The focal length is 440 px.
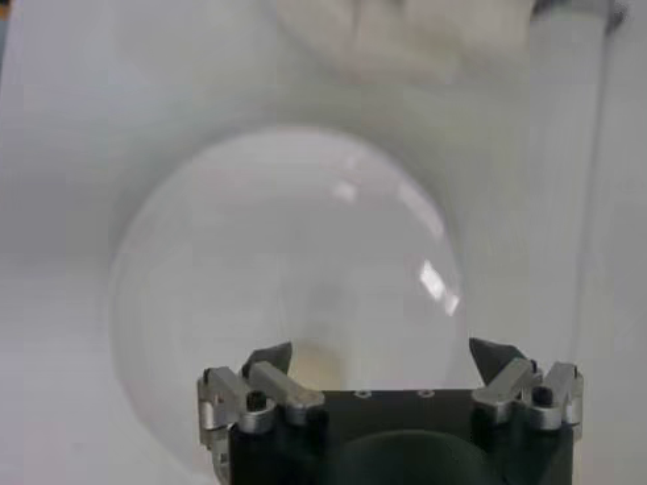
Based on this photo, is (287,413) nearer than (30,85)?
Yes

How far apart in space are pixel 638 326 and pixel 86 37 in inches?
26.58

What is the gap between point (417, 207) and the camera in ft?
1.374

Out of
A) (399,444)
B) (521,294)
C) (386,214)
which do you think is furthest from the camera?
(521,294)

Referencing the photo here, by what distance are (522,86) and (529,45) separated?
0.049 m

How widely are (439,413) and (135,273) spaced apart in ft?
0.941

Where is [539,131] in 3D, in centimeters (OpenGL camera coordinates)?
(25.2, 13.0, -48.5)

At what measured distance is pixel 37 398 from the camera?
35.3 centimetres

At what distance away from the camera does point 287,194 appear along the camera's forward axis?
0.397 m

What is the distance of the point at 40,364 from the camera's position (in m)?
0.353

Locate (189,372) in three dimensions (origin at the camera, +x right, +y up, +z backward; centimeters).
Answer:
(-11.3, -11.0, -37.8)

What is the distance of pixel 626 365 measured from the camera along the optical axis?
20.24 inches

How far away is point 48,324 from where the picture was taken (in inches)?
13.95

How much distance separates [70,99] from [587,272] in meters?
0.563

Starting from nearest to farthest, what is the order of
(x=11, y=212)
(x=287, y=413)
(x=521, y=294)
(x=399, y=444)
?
(x=399, y=444) < (x=287, y=413) < (x=11, y=212) < (x=521, y=294)

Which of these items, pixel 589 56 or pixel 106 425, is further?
pixel 589 56

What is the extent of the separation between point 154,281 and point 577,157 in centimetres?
48.5

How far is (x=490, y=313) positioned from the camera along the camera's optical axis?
1.535 feet

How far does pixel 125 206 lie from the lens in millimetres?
369

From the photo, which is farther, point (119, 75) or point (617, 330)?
point (617, 330)

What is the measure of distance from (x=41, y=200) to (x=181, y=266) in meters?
0.112

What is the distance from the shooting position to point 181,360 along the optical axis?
0.376m

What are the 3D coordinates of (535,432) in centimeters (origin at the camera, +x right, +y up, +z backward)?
(7.2, -6.5, -13.9)
